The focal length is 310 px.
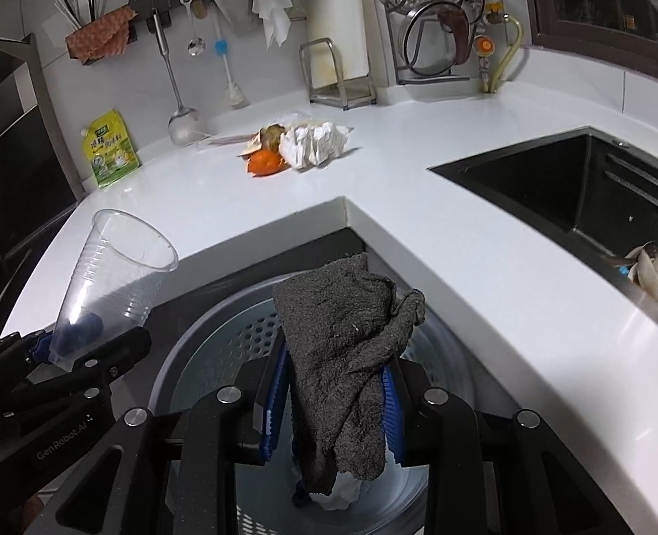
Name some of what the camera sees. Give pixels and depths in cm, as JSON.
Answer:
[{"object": "black sink", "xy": [556, 179], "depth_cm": 36.7}, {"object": "bin", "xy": [209, 351], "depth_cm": 29.3}, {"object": "cup", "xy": [113, 285], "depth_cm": 13.7}, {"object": "crumpled dark grey cloth", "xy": [344, 355], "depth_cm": 10.1}]

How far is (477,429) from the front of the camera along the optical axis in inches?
2.42

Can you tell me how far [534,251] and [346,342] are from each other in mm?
162

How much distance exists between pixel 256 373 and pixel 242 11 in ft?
2.67

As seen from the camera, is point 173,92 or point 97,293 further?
point 173,92

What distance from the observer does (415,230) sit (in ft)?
0.73

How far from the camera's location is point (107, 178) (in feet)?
2.01

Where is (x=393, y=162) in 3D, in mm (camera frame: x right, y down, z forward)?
(72, -117, 327)

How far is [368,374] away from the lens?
97mm

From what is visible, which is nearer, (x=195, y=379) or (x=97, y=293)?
(x=97, y=293)

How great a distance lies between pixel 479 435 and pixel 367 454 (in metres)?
0.04

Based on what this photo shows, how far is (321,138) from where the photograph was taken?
33.5cm

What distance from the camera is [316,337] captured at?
105 mm

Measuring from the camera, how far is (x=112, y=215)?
146 mm

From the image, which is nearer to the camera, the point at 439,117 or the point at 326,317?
the point at 326,317

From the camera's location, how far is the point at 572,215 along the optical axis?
438 mm

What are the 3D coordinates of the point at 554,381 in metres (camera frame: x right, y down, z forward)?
(0.108, 0.055, 0.112)

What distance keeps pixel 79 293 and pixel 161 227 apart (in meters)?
0.21
